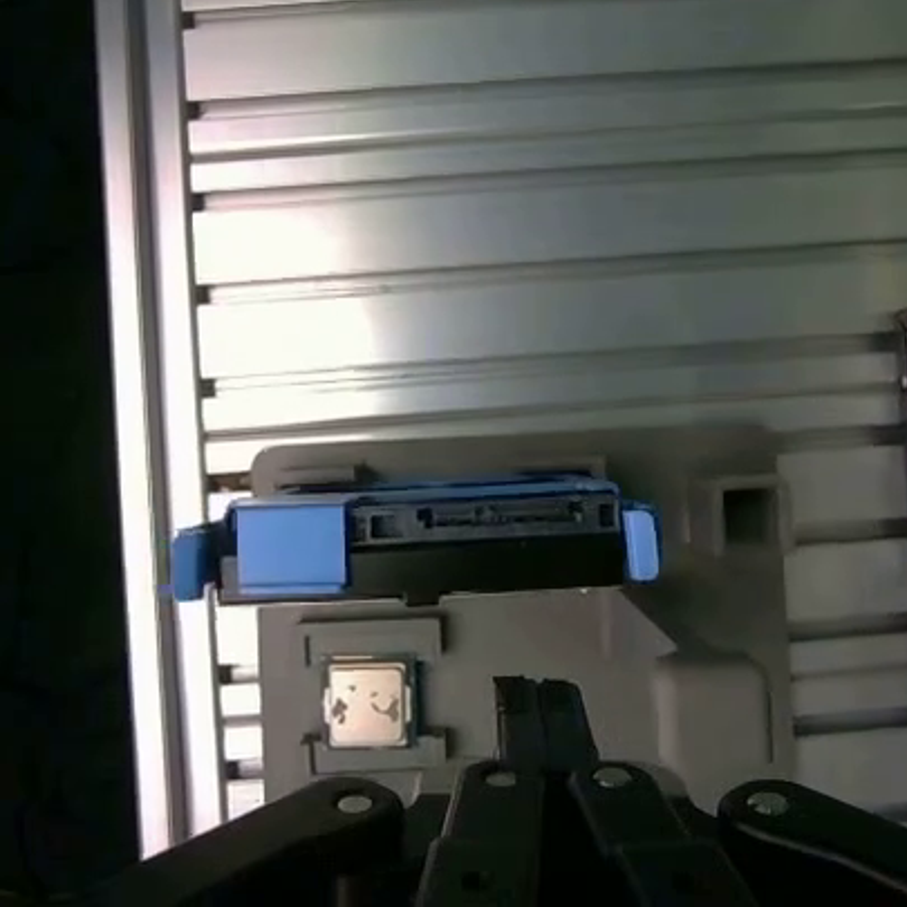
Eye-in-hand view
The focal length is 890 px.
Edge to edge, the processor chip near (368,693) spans 1.3 inches.
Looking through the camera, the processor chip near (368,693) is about 13.8 inches away.
